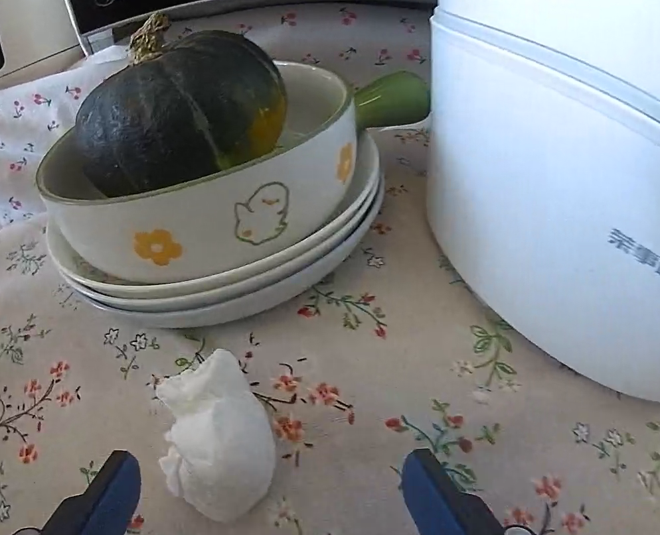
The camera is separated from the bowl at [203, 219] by 129 millimetres.
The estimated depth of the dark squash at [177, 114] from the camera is 135 millimetres.
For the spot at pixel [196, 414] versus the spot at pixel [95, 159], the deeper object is the spot at pixel [95, 159].
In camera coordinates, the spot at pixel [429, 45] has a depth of 299 millimetres.
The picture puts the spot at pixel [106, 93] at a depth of 140 millimetres.
